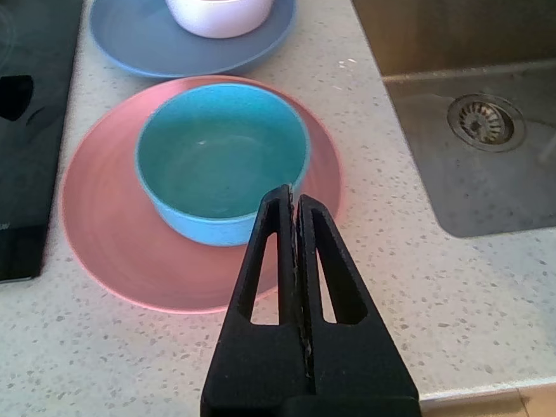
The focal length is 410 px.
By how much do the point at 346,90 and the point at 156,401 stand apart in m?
0.290

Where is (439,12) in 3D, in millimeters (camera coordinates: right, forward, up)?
(227, 601, 277)

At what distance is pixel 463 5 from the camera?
23.59 inches

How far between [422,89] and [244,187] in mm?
495

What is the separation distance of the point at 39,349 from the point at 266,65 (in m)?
0.296

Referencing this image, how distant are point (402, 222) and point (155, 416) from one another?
0.687 ft

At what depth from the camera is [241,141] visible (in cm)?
31.0

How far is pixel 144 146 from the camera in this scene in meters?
0.255

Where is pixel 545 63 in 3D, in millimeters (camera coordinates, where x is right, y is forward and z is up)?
(440, 709, 239)

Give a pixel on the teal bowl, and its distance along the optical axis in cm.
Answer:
(220,153), 30.8 cm

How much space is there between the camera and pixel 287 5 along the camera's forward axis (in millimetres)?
393

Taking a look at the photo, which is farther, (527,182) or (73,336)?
(527,182)

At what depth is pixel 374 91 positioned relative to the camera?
0.374 metres

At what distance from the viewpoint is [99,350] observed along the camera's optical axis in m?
0.253

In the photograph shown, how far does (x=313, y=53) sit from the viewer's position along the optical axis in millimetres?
396

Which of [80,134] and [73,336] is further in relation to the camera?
[80,134]

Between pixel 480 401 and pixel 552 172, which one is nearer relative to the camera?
pixel 480 401

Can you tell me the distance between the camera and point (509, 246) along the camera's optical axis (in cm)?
29.7
